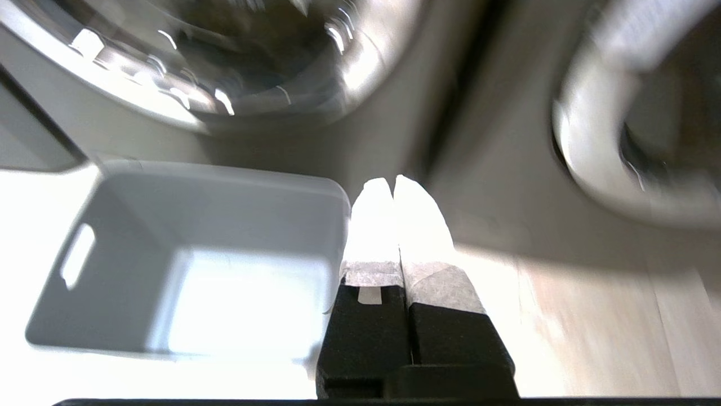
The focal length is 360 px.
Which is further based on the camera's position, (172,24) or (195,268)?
(195,268)

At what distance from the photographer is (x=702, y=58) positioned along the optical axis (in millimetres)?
378

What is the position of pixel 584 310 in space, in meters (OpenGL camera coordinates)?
(0.497, -0.240, -0.811)

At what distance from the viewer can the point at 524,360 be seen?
74.4 cm

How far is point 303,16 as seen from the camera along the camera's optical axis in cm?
42.2

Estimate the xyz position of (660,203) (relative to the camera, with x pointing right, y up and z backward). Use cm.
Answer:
(47.4, -0.1, -57.5)

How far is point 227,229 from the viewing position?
0.703m

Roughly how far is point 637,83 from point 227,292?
0.762 meters

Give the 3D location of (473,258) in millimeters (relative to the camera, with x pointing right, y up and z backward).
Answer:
(258, -129, -851)

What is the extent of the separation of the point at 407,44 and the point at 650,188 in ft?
1.408

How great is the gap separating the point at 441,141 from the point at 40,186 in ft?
2.959

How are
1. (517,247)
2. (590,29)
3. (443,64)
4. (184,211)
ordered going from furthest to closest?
(517,247), (184,211), (443,64), (590,29)

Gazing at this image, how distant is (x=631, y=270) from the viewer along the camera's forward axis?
846 mm

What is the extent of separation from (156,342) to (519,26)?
77.7 centimetres

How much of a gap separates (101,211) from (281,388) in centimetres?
42.7

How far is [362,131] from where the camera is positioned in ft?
1.908

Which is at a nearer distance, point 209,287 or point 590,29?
point 590,29

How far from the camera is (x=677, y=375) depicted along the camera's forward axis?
30.00 inches

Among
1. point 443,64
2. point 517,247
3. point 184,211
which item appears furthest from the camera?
point 517,247

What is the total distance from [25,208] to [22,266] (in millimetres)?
142

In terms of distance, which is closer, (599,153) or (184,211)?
(599,153)

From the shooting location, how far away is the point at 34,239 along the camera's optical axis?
76.7cm

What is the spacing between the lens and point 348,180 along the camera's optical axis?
2.337 ft
